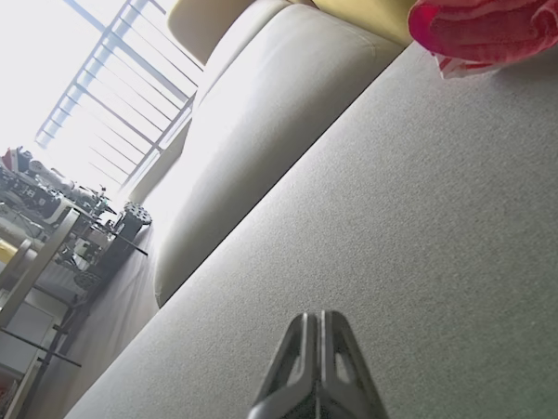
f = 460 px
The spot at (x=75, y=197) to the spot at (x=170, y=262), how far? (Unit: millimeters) 2352
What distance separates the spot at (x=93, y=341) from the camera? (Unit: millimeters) 2400
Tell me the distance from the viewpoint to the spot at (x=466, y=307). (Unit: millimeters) 191
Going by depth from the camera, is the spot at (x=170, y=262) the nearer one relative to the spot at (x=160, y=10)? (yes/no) yes
